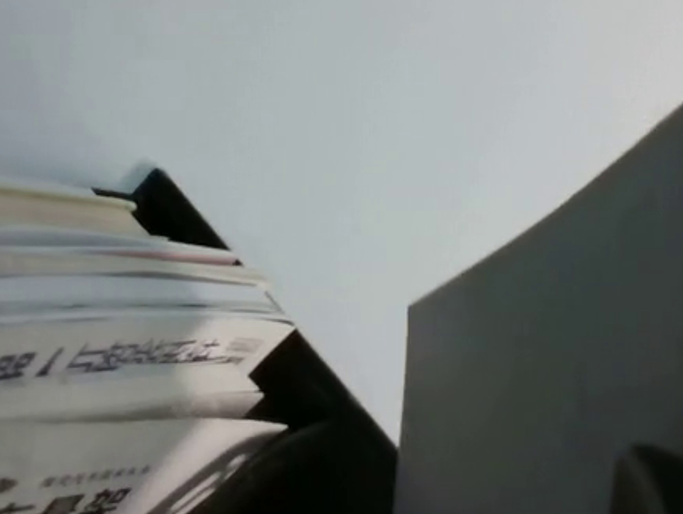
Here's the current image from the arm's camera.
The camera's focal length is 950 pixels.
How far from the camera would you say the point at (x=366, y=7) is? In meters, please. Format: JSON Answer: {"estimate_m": 0.42}
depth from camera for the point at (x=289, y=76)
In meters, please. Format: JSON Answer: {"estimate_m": 0.42}
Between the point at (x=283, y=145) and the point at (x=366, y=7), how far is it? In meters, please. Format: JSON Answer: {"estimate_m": 0.07}
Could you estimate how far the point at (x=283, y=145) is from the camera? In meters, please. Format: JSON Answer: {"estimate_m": 0.43}
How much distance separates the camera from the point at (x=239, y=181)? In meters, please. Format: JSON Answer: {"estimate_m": 0.42}
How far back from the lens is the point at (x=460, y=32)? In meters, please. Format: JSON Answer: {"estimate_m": 0.44}
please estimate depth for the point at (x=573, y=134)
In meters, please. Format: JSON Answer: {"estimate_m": 0.47}
